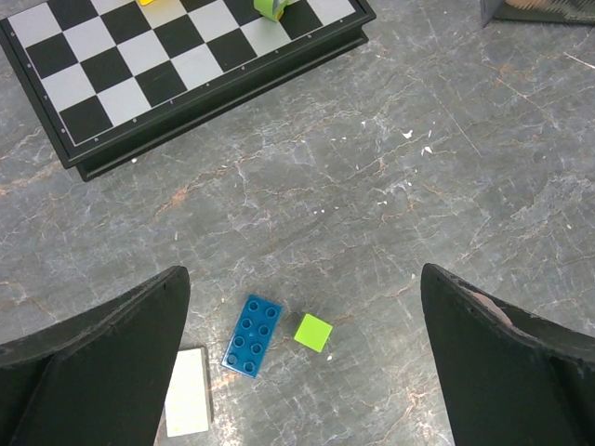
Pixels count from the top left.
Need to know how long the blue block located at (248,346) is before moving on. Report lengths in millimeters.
62 mm
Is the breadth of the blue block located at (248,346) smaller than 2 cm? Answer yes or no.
no
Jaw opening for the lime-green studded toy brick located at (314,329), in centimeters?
2.5 cm
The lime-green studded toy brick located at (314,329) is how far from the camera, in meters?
0.332 m
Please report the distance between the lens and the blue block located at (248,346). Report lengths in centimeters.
33.9 cm
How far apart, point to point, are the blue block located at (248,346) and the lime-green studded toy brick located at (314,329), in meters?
0.058 m
